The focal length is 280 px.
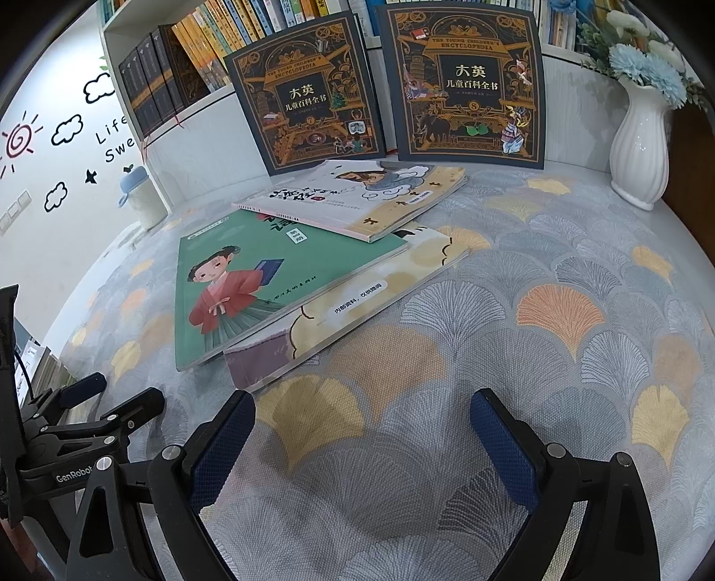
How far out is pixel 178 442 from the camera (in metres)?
0.122

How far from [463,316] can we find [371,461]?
87 millimetres

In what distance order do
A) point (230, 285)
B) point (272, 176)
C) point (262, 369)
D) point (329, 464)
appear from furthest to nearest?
point (272, 176), point (230, 285), point (262, 369), point (329, 464)

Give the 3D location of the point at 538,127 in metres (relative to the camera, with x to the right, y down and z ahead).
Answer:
(0.222, -0.237, 0.227)

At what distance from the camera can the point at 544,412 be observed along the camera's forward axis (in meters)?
0.097

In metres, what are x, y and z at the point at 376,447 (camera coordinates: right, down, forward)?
(0.007, 0.055, 0.106)

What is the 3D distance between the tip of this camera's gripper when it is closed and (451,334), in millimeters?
53

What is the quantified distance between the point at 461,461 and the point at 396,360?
2.25 inches

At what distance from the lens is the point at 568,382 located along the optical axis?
101 mm

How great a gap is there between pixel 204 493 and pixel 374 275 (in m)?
0.143

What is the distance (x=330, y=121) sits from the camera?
1.025 ft

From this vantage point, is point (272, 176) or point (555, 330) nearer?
point (555, 330)

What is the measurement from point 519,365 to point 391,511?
8.7 centimetres

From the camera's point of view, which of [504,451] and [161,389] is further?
[161,389]

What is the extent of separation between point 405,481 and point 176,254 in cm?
34.2

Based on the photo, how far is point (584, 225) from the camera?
0.174 meters

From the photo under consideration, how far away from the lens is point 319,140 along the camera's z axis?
34.0 cm

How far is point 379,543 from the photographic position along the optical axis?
0.259 ft

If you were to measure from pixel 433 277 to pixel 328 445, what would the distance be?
112 millimetres

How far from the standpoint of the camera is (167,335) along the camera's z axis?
18.2 centimetres

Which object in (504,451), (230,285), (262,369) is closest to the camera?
(504,451)

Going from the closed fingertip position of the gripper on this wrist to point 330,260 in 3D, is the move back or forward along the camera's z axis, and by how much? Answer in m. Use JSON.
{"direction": "forward", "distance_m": 0.048}

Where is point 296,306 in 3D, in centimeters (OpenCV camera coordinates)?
(-3.8, -0.6, 15.8)

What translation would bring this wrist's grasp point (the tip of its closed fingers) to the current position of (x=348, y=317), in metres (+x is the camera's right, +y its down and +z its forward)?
(-0.008, -0.036, 0.019)

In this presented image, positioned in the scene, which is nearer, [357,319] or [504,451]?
[504,451]

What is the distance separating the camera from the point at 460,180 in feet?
0.787

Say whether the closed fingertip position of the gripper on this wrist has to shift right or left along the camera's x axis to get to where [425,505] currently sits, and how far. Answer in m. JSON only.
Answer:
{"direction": "right", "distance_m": 0.024}
